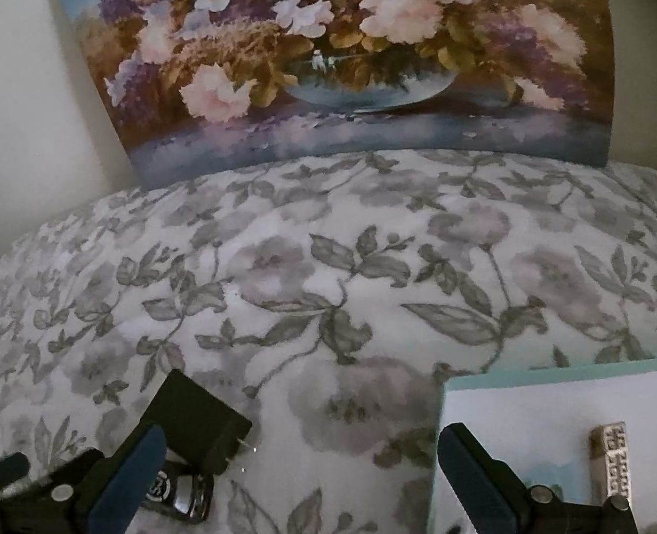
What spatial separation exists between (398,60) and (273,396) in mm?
305

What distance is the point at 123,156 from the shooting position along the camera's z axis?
422 millimetres

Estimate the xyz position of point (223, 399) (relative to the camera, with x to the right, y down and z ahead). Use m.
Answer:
(-0.062, 0.078, 0.177)

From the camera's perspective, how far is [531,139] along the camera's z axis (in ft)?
0.932

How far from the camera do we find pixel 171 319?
0.227 m

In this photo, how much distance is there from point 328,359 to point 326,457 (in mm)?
57

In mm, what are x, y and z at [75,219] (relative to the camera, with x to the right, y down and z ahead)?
(-402, -99, 415)

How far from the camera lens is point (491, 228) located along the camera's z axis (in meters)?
0.232

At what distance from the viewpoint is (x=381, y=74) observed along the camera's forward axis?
0.908 feet

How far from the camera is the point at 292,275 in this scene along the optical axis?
232mm

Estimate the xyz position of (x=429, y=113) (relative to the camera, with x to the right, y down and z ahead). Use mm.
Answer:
(101, -157, 294)

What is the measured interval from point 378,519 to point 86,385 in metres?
0.240

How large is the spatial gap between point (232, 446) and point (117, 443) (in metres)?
0.099

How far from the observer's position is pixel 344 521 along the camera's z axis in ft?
0.405

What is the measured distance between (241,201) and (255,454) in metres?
0.233

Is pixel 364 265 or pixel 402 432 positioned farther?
pixel 364 265

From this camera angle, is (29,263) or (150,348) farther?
(29,263)

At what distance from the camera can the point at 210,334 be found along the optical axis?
8.30 inches

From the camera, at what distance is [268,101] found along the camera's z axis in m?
0.307

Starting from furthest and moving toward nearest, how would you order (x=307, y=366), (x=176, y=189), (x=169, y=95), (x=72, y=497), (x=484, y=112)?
(x=176, y=189), (x=169, y=95), (x=484, y=112), (x=307, y=366), (x=72, y=497)

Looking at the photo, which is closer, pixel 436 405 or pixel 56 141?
pixel 436 405

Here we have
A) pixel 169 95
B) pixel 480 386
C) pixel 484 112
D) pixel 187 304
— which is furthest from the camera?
pixel 169 95

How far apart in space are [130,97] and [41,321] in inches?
11.23
